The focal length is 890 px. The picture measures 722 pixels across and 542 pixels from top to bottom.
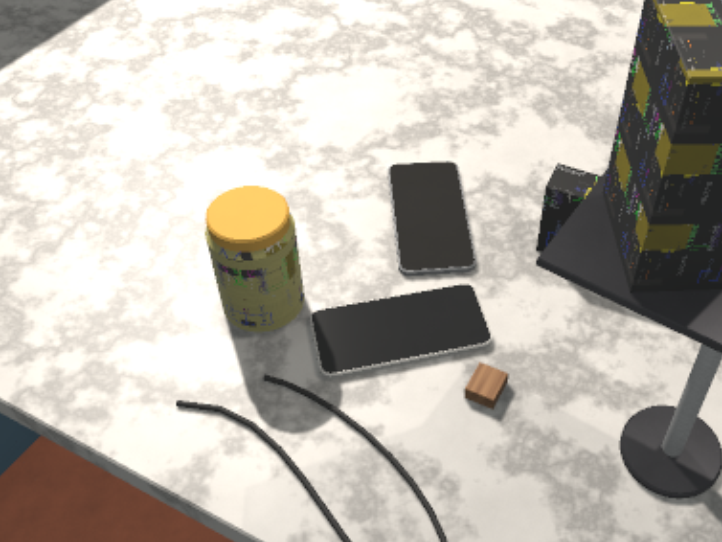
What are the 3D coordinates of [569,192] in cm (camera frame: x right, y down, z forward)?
(19.7, -7.4, 81.8)

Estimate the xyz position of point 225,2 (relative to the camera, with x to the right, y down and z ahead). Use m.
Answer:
(-0.178, -0.359, 1.213)

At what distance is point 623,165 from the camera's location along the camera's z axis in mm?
560

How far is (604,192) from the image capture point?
0.613 m

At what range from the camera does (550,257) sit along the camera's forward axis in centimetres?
58.0

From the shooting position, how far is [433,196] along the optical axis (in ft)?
3.077

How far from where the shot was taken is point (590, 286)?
0.565 meters

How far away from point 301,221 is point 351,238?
0.189 feet

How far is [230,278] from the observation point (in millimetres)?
782

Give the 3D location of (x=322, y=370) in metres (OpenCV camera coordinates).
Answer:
(-0.031, 0.087, 0.796)

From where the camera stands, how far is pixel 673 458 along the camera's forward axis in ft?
2.351

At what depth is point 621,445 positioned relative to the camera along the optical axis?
73.0cm

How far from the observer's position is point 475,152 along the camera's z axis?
99.6 centimetres
